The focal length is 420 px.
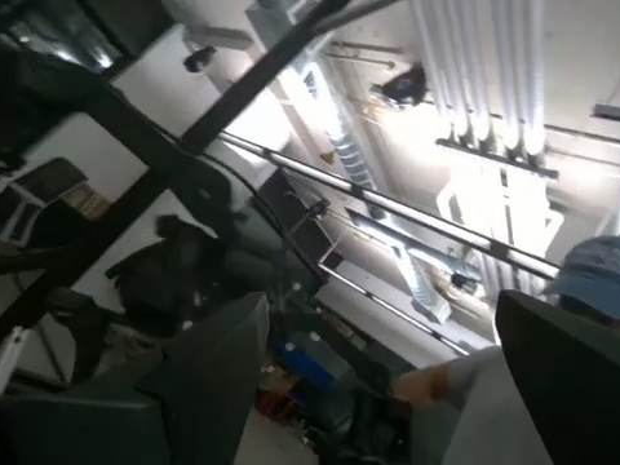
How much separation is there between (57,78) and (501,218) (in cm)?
346.3

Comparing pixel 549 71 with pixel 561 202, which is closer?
pixel 549 71

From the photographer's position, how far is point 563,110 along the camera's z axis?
253.2 centimetres

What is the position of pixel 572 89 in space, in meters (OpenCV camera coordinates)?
(1.584, -0.862, 2.375)

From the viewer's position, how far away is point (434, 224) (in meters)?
3.629

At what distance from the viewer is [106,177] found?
15.572 feet

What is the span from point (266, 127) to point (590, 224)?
3.795m

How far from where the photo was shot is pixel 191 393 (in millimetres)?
68

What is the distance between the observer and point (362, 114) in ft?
13.689

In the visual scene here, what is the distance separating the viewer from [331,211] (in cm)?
587.7

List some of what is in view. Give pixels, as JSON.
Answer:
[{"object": "cap", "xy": [606, 279]}]

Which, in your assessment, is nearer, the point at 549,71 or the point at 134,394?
the point at 134,394

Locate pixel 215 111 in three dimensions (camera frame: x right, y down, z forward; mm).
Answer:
(-174, -224, 799)

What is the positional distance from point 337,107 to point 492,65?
6.551ft

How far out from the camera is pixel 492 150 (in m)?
2.799

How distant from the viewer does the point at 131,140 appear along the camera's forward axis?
49.0 centimetres

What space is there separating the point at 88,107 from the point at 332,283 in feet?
19.106

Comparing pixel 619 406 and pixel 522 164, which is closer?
pixel 619 406
